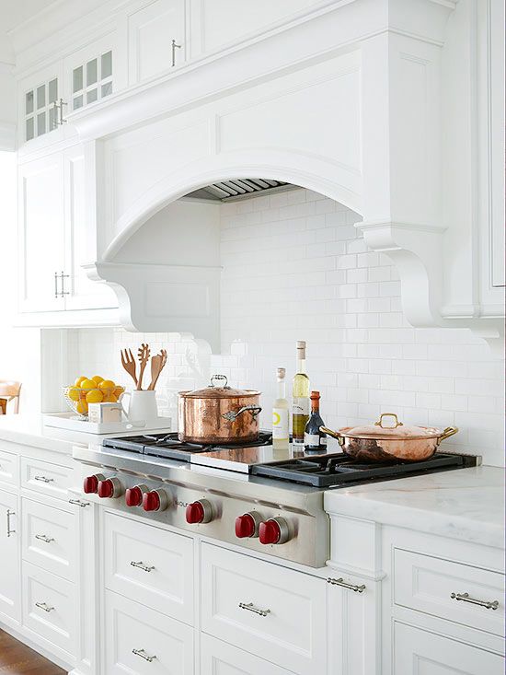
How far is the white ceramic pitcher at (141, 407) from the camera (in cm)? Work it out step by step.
Endpoints: (122, 407), (157, 407)
True span ≈ 15.8 cm
Span in the image = 157 - 122 = 35 px
Focal length ≈ 860 px
Distance = focal length × true span / span in the image = 860 × 15.8 / 35 = 388.2 cm
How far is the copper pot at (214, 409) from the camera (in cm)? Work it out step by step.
Endpoints: (178, 409), (261, 409)
True span ≈ 30.2 cm
Span in the image = 261 - 178 = 83 px
Distance = focal length × true span / span in the image = 860 × 30.2 / 83 = 312.9 cm
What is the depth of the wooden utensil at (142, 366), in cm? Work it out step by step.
Endpoints: (142, 343), (142, 389)
True span ≈ 21.4 cm
Span in the image = 389 - 343 = 46 px
Distance = focal length × true span / span in the image = 860 × 21.4 / 46 = 400.1 cm
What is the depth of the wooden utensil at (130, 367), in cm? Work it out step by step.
Endpoints: (125, 348), (135, 386)
True span ≈ 18.0 cm
Span in the image = √((135 - 125)² + (386 - 348)²) = 39 px
Distance = focal length × true span / span in the image = 860 × 18.0 / 39 = 396.9 cm
